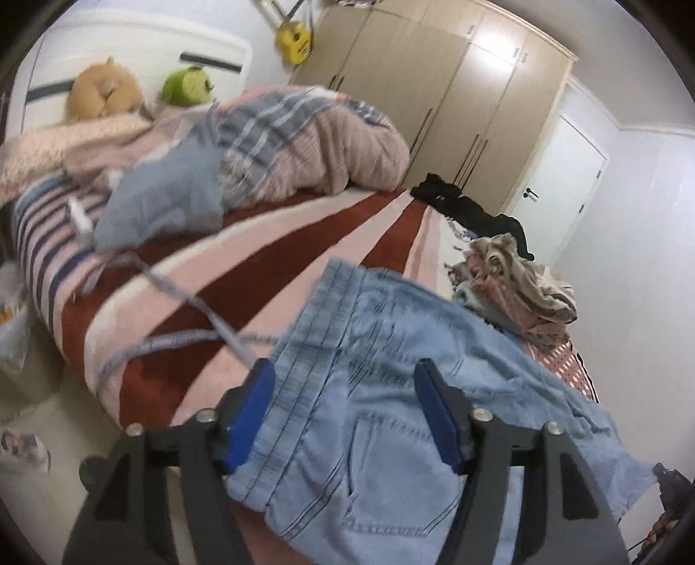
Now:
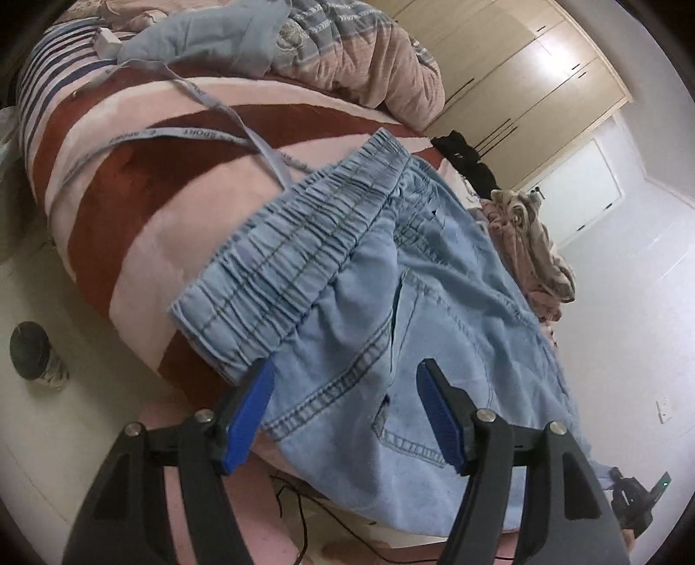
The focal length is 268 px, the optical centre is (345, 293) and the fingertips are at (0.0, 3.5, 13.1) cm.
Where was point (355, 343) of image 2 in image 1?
[320, 480]
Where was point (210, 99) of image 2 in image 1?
[181, 294]
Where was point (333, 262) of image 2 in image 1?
[298, 428]
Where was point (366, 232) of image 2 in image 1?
[320, 394]
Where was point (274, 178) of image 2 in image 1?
[245, 364]
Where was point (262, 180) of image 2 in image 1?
[237, 368]
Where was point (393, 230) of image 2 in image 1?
[347, 376]
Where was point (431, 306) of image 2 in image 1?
[385, 432]
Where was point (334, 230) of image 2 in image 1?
[296, 402]
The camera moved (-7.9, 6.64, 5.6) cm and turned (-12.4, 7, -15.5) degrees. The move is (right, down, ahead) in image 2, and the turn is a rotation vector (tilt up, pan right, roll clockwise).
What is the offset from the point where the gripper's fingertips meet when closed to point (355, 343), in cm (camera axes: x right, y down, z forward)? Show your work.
In image 1: (320, 480)
Lens distortion: too large to triangulate
Depth: about 13.1 cm
Right of the camera = (x - centre x) * depth / focal length = (355 - 345) * 13.1 / 268 = 0.5 cm
Down from the camera = (y - centre y) * depth / focal length = (343 - 293) * 13.1 / 268 = 2.4 cm
Offset = (right, down, depth) - fingertips = (0.5, 2.4, 13.1) - (0.0, 3.5, 13.1) = (0.5, -1.1, 0.0) cm
Between the fingers? yes
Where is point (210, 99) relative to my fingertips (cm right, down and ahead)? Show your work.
In image 1: (181, 294)
Lens distortion: too large to triangulate
Depth: about 17.4 cm
Right of the camera: about -12.5 cm
Down from the camera: about -17.8 cm
Offset = (right, down, depth) - fingertips = (-12.5, -17.8, 17.4) - (0.0, 3.5, 13.1) = (-12.5, -21.3, 4.3) cm
Between the fingers? no
